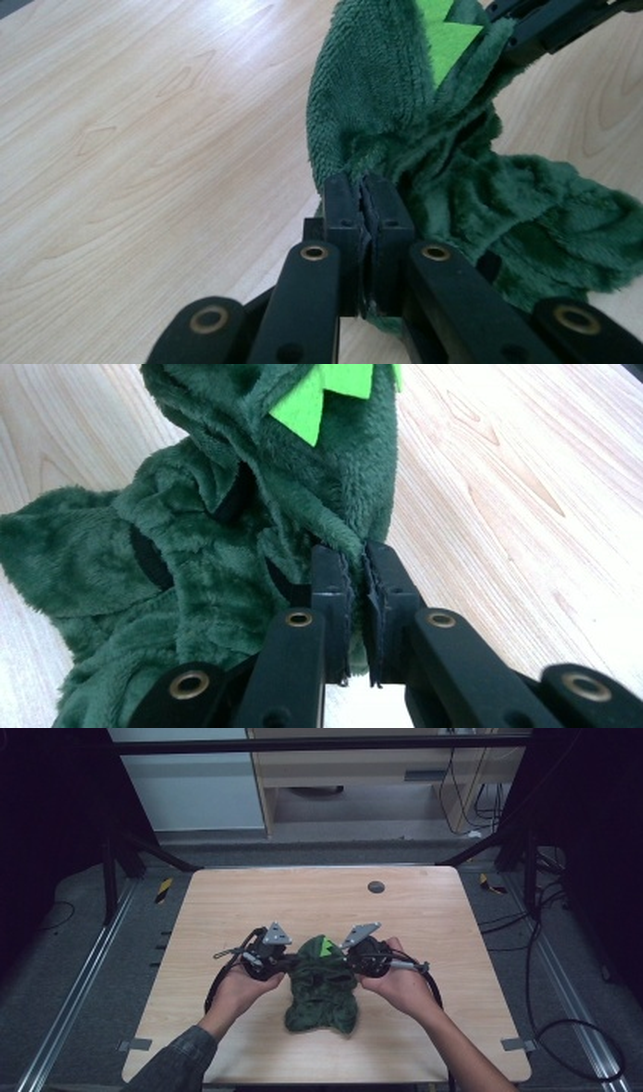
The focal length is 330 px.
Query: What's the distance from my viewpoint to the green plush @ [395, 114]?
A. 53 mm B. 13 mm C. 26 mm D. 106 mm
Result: D
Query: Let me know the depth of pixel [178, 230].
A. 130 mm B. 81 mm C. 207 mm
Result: C
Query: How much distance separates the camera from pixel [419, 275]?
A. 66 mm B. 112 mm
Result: A
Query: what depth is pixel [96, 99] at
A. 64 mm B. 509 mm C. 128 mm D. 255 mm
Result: D
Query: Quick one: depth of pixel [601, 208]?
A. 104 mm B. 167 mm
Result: B
